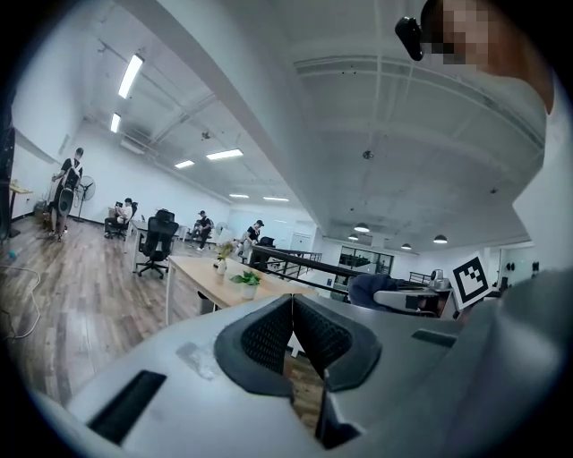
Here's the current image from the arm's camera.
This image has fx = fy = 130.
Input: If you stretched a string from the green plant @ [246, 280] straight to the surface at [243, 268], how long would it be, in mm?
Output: 701
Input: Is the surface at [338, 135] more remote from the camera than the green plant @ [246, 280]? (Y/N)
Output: Y.
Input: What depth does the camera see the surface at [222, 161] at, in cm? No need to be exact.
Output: 437
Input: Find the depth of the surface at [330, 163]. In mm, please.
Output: 3387
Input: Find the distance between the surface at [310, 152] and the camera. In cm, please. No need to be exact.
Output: 251
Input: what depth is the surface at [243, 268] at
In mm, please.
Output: 1381
